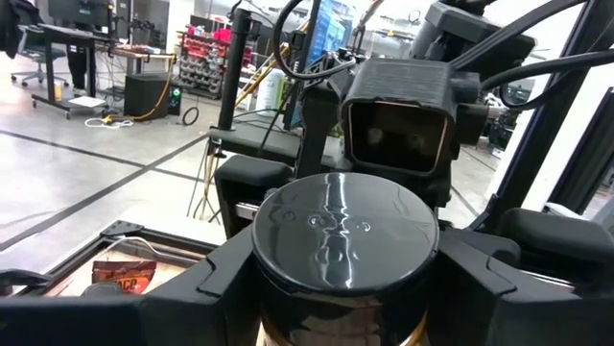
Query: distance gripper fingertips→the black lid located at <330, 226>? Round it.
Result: Looks like 3 centimeters.
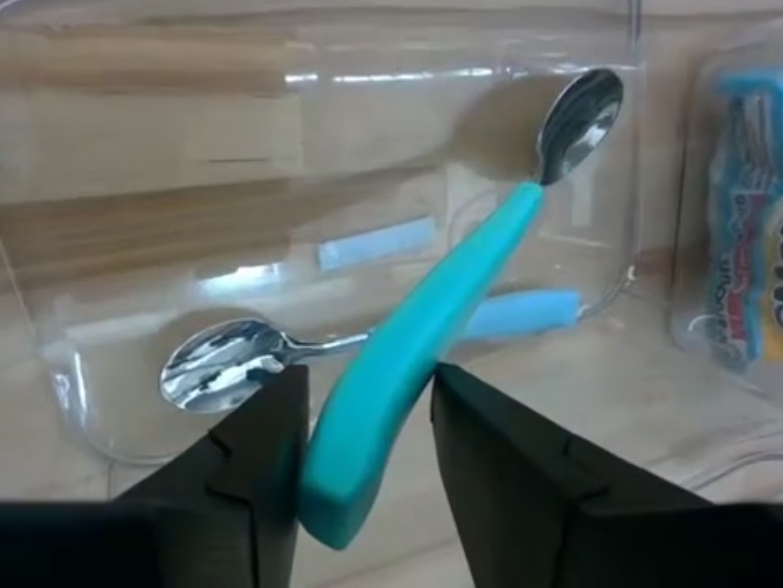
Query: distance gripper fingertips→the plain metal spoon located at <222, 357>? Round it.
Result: Looks like 7 centimeters.
